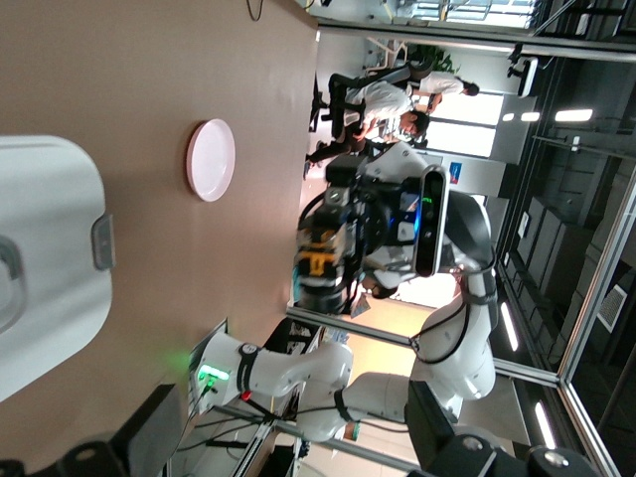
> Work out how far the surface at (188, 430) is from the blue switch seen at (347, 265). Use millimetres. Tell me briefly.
The camera can't see the blue switch from here.
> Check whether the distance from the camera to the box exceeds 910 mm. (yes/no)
No.
